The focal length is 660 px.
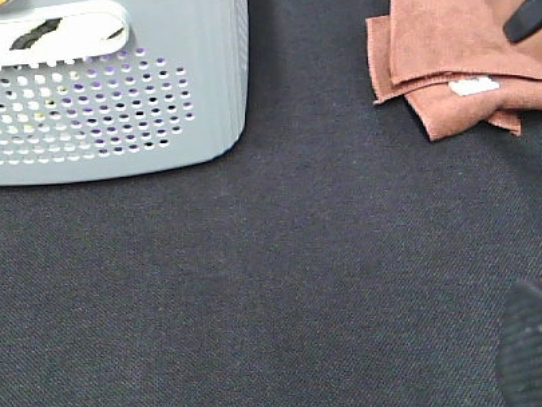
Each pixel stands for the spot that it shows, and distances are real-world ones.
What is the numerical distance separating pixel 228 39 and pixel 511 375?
0.289 metres

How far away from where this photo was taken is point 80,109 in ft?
1.267

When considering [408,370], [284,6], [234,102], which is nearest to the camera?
[408,370]

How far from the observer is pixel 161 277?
404 millimetres

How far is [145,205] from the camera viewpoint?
436 mm

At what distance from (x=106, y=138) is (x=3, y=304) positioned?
0.386ft

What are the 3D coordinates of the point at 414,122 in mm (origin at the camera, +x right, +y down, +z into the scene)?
(100, -57, 468)

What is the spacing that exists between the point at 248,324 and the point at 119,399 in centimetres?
8.0

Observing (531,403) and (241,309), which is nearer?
(531,403)

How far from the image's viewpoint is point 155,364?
0.372 meters

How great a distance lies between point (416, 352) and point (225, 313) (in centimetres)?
10.8

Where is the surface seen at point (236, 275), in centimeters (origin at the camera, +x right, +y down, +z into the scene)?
(-2.1, 4.3, 40.2)

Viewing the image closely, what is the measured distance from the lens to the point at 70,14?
1.074ft

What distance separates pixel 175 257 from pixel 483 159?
212mm

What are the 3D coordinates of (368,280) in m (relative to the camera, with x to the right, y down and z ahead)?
(0.057, 0.045, 0.396)

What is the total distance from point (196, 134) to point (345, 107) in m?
0.120

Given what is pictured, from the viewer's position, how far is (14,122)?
0.391 m

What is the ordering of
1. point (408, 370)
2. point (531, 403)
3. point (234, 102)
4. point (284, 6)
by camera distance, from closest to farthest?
point (531, 403) → point (408, 370) → point (234, 102) → point (284, 6)

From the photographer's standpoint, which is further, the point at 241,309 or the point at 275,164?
the point at 275,164

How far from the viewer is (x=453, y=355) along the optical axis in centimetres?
36.9

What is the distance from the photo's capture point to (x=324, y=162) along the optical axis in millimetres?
449

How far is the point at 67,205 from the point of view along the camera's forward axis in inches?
17.34
